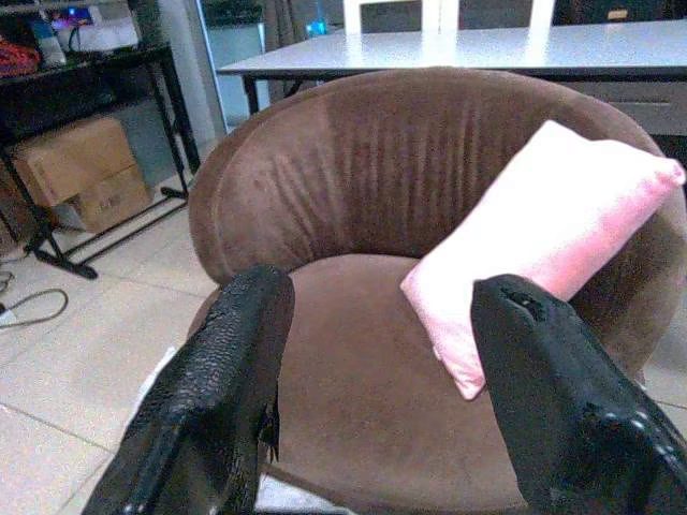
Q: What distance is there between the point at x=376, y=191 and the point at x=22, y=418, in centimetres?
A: 111.0 centimetres
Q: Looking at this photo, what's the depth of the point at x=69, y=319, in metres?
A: 1.473 metres
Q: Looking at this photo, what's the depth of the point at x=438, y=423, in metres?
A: 0.599 metres
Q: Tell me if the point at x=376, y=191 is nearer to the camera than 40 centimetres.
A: no
